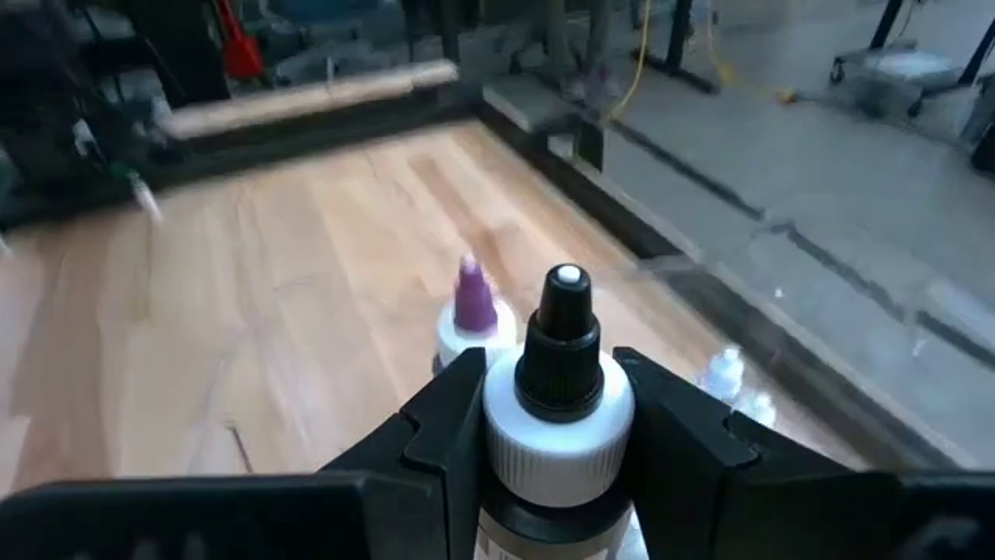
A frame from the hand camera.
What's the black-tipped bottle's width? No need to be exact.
1cm
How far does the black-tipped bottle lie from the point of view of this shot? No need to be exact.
8cm
